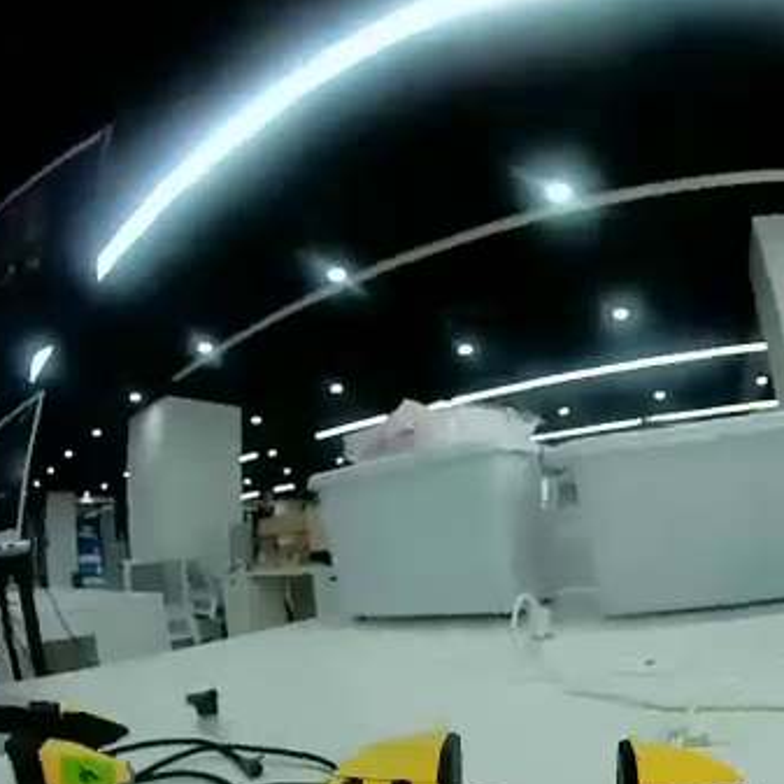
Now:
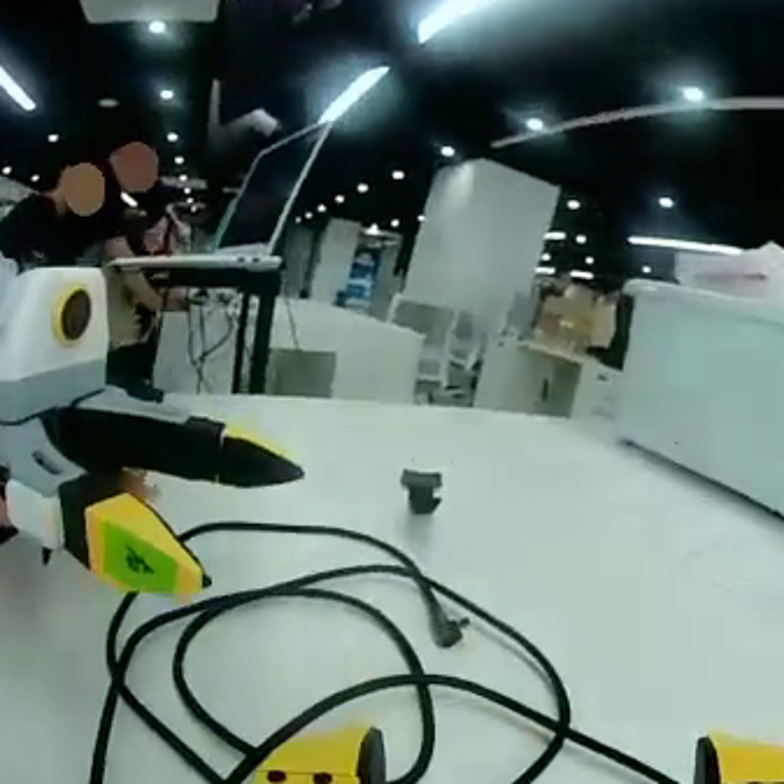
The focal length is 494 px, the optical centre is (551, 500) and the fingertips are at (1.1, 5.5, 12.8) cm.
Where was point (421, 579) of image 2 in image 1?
[220, 748]
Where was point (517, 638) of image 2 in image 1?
[301, 755]
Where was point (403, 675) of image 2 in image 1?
out of view
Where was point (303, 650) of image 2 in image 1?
out of view
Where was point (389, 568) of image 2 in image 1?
[196, 750]
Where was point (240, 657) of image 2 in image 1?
out of view
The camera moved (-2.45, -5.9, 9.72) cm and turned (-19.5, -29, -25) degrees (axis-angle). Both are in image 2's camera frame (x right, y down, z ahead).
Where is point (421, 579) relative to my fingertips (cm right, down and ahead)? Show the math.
Same point in image 1: (220, 748)
Lens distortion: too large to triangulate
Depth ~ 26.3 cm
Right of the camera ~ -7.2 cm
Down from the camera ~ 4.3 cm
Offset = (right, down, depth) - fingertips = (-7.2, 4.3, 26.3) - (1.1, 5.5, 12.8) = (-8.3, -1.2, 13.5) cm
Would the fingertips close on that exact spot? no
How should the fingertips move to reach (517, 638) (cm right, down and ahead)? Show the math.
Same point in image 1: (301, 755)
Lens distortion: too large to triangulate
Depth ~ 23.4 cm
Right of the camera ~ -1.7 cm
Down from the camera ~ 6.7 cm
Offset = (right, down, depth) - fingertips = (-1.7, 6.7, 23.4) - (1.1, 5.5, 12.8) = (-2.8, 1.2, 10.6) cm
Would the fingertips close on that exact spot? no
